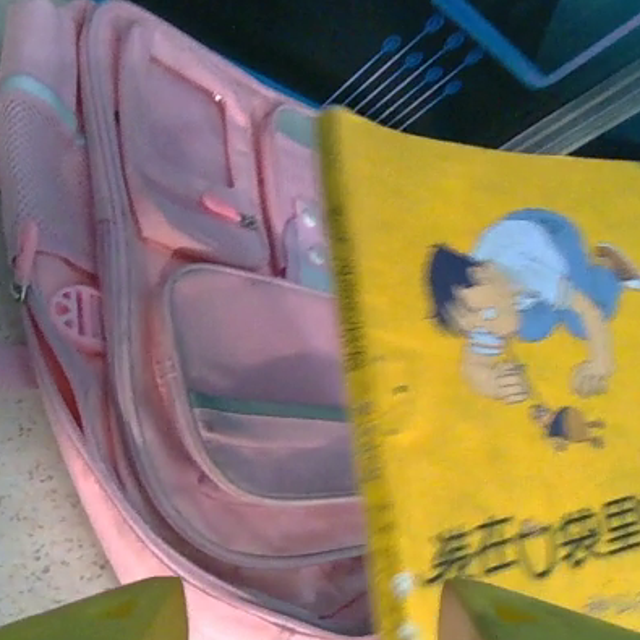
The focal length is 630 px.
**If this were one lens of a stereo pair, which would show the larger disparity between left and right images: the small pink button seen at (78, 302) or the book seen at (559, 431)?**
the book

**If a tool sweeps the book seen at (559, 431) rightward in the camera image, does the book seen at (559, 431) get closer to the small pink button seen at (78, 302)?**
no

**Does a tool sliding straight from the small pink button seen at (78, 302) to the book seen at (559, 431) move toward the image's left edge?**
no

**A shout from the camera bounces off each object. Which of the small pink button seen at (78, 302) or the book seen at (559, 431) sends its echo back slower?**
the small pink button

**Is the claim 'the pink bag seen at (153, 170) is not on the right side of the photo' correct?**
yes

